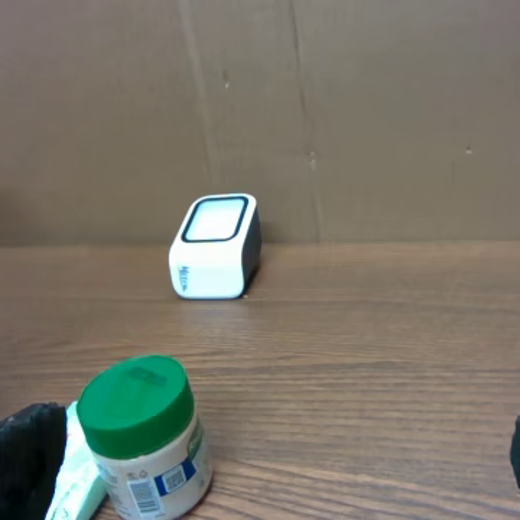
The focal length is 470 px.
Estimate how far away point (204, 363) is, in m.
0.435
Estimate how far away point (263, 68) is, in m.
0.576
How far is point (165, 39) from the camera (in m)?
0.595
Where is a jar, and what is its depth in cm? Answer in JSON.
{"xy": [136, 406], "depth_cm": 26.7}
